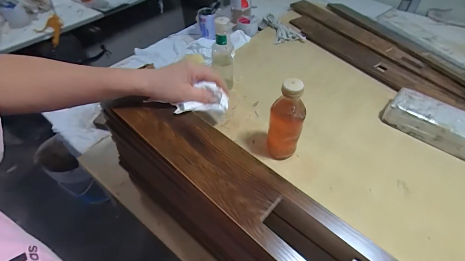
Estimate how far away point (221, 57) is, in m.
0.666
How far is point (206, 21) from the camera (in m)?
0.894
